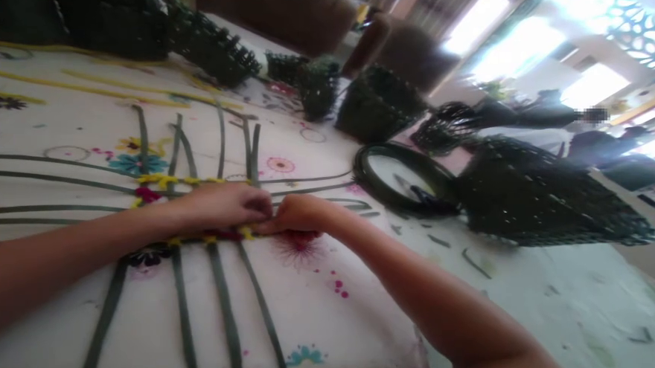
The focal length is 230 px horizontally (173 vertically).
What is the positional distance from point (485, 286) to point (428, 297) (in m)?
0.284

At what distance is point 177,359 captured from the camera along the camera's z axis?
168 millimetres

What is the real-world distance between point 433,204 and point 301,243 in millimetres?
332

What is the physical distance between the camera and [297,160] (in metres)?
0.457

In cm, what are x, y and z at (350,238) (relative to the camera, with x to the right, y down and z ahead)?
(2.4, 7.5, 23.4)

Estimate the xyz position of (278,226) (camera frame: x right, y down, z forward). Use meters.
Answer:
(-0.062, 0.072, 0.288)

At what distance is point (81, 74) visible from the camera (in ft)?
1.362

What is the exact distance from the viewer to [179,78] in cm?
53.4

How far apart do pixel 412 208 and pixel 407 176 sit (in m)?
0.142

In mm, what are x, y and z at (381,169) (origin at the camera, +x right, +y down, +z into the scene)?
(129, -43, 570)

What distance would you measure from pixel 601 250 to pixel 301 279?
1.048 m

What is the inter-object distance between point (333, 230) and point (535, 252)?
23.86 inches

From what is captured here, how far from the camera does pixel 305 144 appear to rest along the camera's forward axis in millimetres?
520

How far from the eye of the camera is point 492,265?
1.440 ft

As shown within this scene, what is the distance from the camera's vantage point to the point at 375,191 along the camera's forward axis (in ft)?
1.527

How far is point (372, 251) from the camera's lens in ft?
0.731

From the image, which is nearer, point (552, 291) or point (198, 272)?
point (198, 272)

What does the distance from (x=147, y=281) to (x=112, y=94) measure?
1.395 feet

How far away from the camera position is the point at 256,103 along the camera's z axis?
59.1 centimetres
